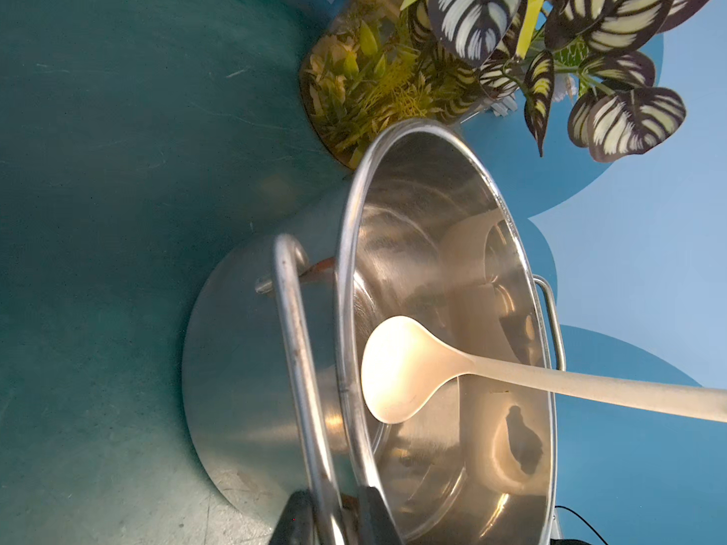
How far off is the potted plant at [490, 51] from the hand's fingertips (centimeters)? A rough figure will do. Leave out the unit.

23

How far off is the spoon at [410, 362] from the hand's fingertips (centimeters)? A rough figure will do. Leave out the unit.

19

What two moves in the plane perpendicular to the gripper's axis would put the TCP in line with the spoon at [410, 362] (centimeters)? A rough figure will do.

right 6, down 9

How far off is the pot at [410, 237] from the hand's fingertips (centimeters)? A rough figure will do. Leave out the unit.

22

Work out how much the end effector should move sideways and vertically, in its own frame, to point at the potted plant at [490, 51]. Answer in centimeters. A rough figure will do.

right 9, up 12

